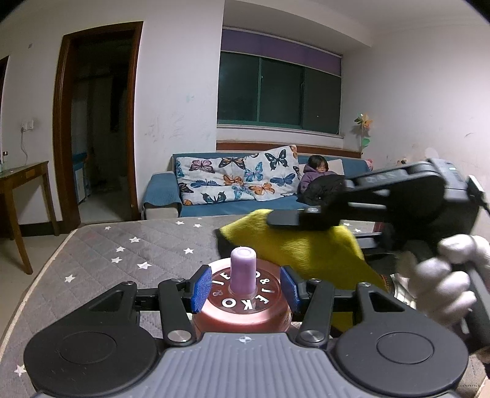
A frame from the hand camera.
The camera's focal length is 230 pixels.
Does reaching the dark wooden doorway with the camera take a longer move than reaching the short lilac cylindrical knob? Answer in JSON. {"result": "yes"}
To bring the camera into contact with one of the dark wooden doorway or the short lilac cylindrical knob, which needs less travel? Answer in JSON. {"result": "the short lilac cylindrical knob"}
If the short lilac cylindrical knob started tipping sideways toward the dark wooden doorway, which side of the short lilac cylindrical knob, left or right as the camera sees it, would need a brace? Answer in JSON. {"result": "left"}
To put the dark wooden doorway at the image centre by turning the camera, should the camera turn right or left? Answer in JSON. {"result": "left"}
